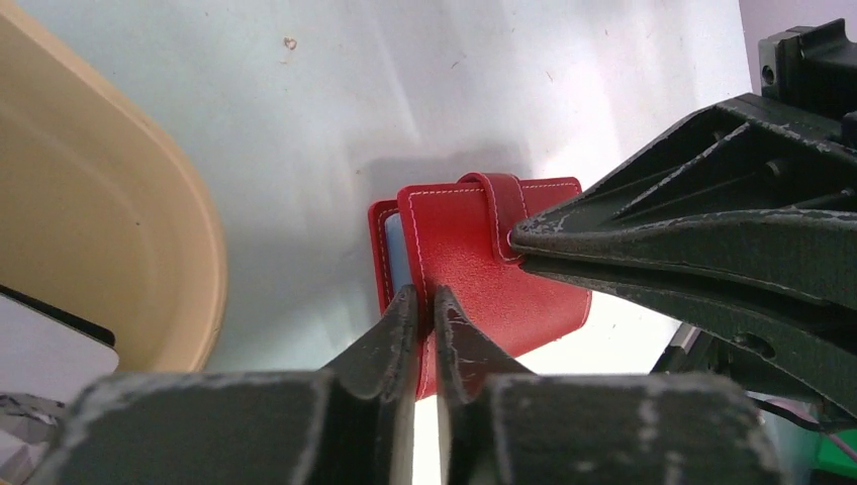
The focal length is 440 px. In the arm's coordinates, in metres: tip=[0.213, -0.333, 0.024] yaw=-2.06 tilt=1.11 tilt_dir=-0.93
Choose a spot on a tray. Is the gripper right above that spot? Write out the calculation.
Tray: at (121, 232)
Going straight down, the gripper lands at: (393, 294)
Offset right in the picture ≈ -0.086 m
Offset up in the picture ≈ 0.019 m
Picture right, in the arm's axes = (cos(yaw), sin(yaw)) = (cos(-2.06), sin(-2.06)) = (-0.470, -0.883)
Picture up, in the arm's axes = (-sin(yaw), cos(yaw)) = (0.883, -0.470)
Move = offset right × picture right + offset up × picture up = -0.086 × (-0.470, -0.883) + 0.019 × (0.883, -0.470) = (0.057, 0.067) m
New position = tip + move = (0.213, -0.333) + (0.057, 0.067) = (0.270, -0.266) m
Distance to move = √(0.057² + 0.067²) = 0.088 m
Lined up (within 0.02 m)? 0.088 ≥ 0.02, so no
